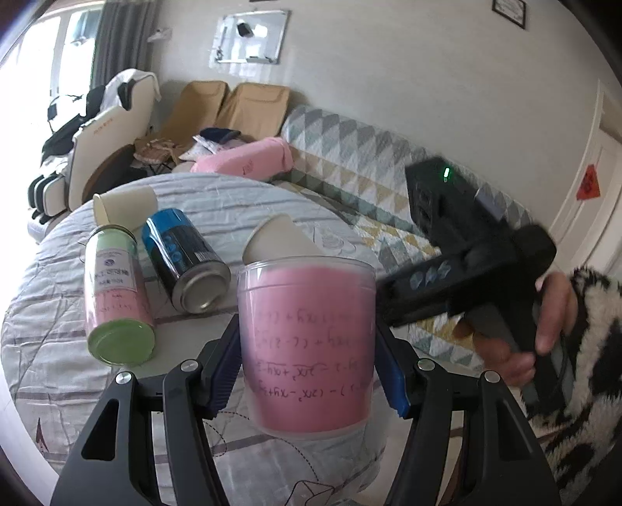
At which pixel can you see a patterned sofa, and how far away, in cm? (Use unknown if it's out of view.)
(369, 171), 116 cm
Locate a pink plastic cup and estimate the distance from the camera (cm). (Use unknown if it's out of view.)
(307, 343), 8 cm
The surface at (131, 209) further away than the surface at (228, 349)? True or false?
True.
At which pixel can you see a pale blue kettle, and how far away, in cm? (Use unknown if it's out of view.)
unknown
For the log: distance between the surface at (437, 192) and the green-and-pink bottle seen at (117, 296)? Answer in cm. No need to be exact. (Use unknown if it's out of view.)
25 cm.
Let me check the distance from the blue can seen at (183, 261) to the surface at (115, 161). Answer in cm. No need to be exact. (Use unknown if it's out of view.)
179 cm.
